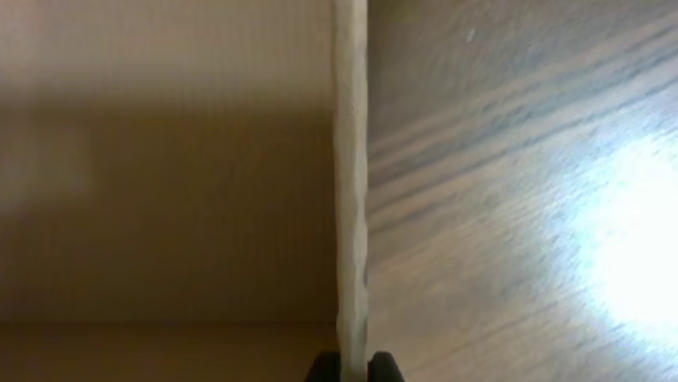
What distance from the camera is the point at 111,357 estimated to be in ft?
0.551

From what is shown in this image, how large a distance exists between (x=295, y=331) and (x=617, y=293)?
14.7 cm

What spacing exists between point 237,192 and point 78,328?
8.6 cm

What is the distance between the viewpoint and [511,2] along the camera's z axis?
0.572ft

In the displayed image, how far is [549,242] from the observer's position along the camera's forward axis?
196 millimetres

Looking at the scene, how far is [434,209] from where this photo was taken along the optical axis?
0.191m

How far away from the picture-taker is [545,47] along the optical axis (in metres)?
0.178

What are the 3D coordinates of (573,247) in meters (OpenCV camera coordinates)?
(0.104, 0.025, 0.197)

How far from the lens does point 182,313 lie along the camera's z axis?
18.9 centimetres

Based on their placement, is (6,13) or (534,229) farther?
(534,229)

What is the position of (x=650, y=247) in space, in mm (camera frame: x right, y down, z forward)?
(140, 25, 198)

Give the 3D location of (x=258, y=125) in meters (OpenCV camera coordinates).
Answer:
(-0.030, -0.024, 0.174)

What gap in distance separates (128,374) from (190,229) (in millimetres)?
56

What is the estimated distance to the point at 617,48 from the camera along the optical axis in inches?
7.05

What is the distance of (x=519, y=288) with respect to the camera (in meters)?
0.200

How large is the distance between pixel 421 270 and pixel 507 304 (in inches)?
1.71

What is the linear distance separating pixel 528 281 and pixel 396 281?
59 millimetres

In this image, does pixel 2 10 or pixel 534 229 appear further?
pixel 534 229

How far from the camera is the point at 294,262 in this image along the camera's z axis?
7.29 inches

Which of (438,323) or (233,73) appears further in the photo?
(438,323)
